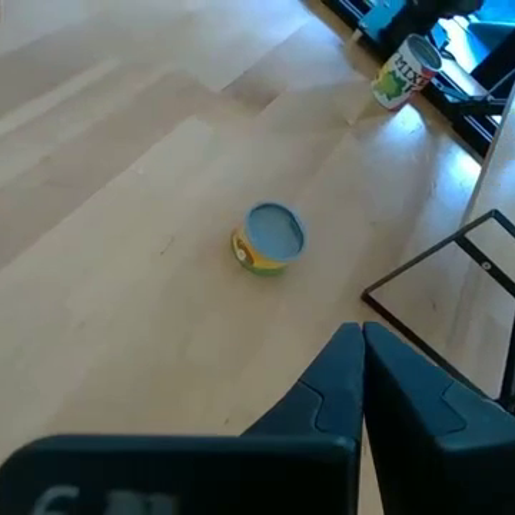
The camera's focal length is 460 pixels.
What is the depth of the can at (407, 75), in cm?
63.1
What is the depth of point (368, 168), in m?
0.60
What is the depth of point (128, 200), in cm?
40.7
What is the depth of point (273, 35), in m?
0.61
